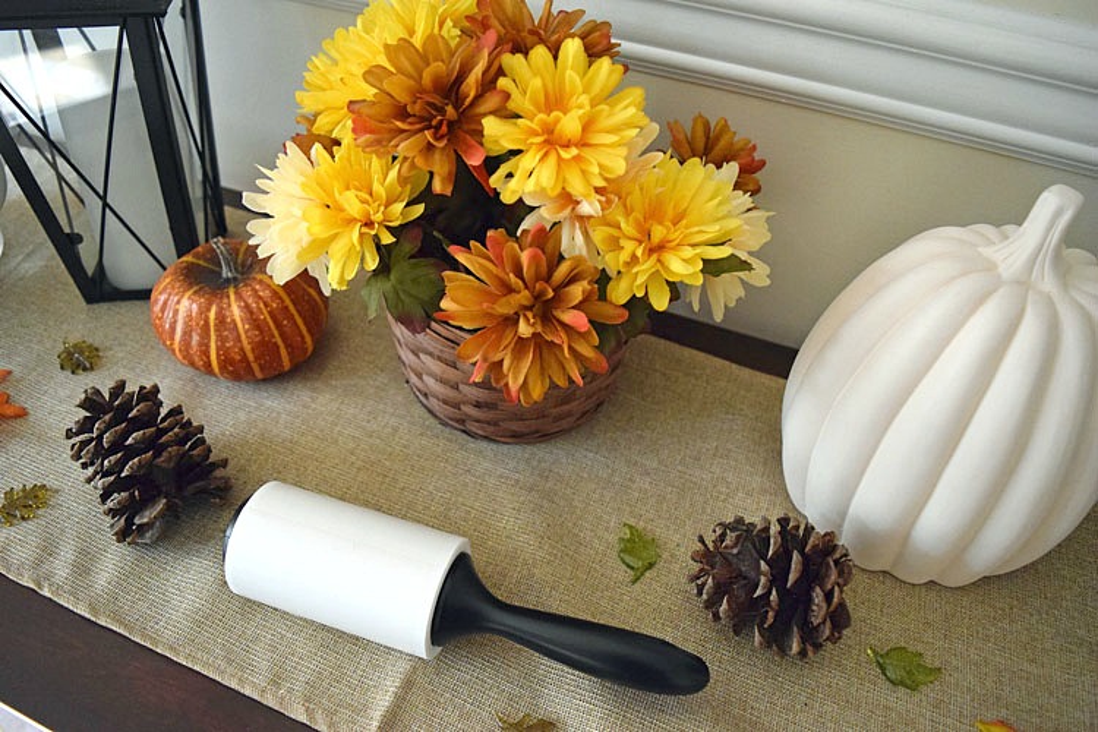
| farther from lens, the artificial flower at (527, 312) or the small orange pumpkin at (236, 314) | The small orange pumpkin |
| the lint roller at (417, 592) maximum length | 9.0 inches |
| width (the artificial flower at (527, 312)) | 3.0 inches |
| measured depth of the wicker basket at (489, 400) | 23.3 inches |
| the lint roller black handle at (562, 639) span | 4.9 inches |
